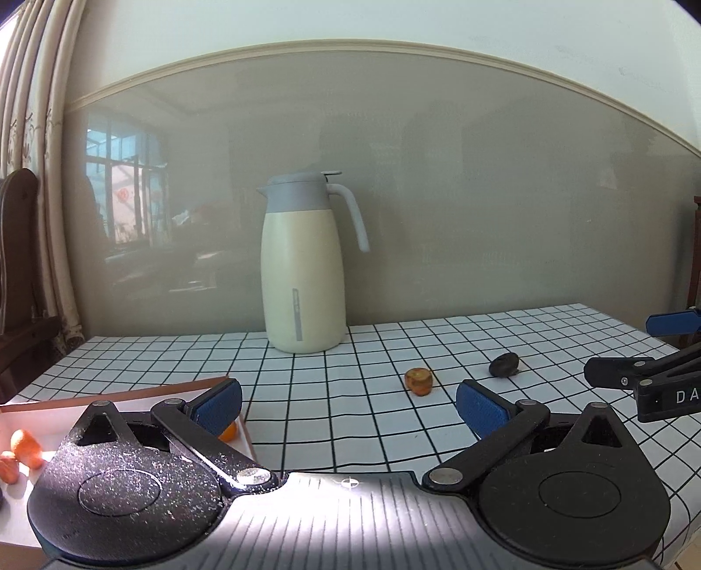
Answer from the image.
the spot at <202, 415> distance from the spot at <450, 521> (centimetres): 8.6
the spot at <306, 342> distance from the spot at <112, 99> (centimetres): 66.8
the spot at <83, 362> distance from the spot at <593, 496> (centimetres): 66.0
nearer the camera, the spot at <450, 521> or the spot at <83, 362>: spot at <450, 521>
nearest to cam (the spot at <202, 415>|the spot at <593, 496>): spot at <593, 496>
farther item, the spot at <112, 99> vs the spot at <586, 146>: spot at <586, 146>
depth to the spot at <306, 342> (centimetres): 48.4
